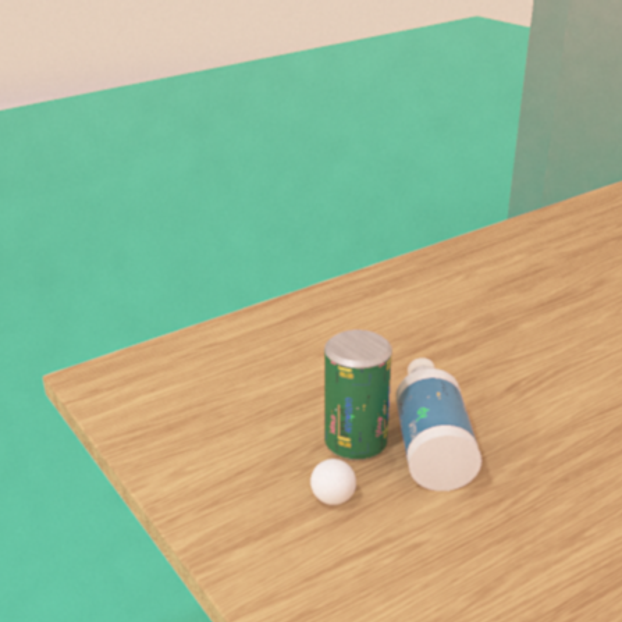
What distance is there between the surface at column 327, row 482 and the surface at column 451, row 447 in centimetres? 12.2 cm.
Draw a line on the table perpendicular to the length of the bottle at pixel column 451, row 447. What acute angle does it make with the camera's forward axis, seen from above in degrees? 88°.
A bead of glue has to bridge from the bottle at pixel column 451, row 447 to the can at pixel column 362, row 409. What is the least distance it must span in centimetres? 1.1 cm.
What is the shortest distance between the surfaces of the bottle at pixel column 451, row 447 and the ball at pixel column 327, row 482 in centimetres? 5.3 cm.
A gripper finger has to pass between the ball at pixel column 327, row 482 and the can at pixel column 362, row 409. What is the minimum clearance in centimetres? 3.6 cm.
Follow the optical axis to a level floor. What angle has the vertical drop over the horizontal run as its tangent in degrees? 30°.
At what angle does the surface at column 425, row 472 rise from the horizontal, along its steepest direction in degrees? 90°.
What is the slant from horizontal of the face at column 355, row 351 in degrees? 0°.
